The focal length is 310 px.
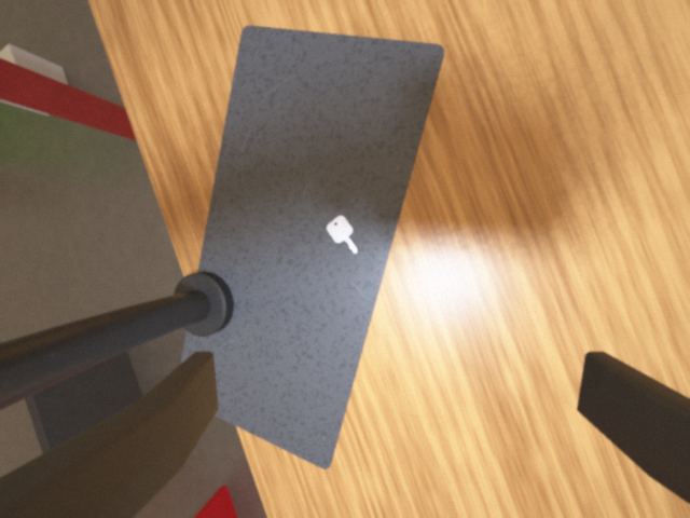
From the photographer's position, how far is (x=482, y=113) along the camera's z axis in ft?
1.093

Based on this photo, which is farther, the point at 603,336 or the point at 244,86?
the point at 244,86

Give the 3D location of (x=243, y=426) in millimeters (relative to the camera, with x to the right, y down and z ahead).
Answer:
(-147, 242, 451)

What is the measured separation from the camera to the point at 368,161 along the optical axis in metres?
0.370

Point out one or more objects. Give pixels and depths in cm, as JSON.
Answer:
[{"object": "key", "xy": [341, 231], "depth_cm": 38.3}]

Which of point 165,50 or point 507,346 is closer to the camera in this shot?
point 507,346

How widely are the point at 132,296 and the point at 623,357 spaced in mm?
1888

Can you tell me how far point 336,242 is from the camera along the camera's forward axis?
385 mm

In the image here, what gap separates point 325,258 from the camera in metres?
0.395

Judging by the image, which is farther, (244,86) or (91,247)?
(91,247)

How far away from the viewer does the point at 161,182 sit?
18.22 inches

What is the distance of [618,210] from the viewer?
30.6 cm

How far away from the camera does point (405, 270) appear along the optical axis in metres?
0.369

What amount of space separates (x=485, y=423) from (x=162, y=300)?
1.310 ft

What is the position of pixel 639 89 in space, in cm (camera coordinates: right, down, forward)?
(27.7, -15.9, 29.4)

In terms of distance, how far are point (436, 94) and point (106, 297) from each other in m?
1.935

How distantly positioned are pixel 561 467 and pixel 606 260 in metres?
0.227

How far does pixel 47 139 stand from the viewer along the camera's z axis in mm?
1695
